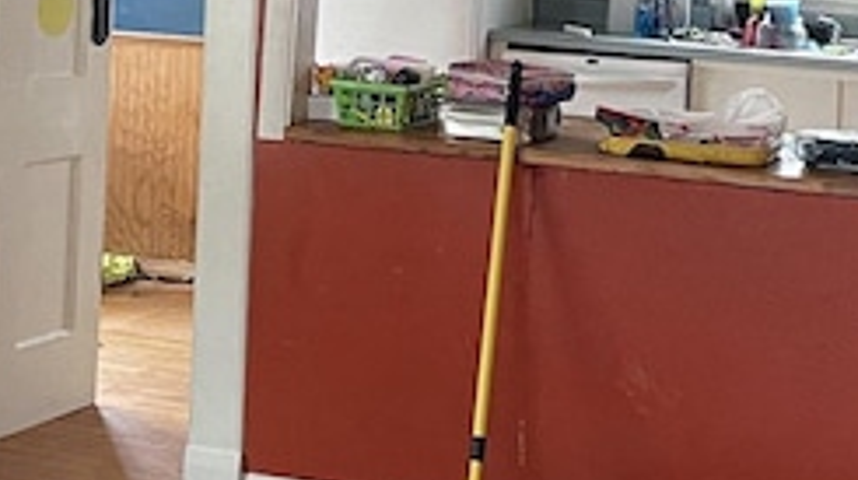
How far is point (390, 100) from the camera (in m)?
4.77
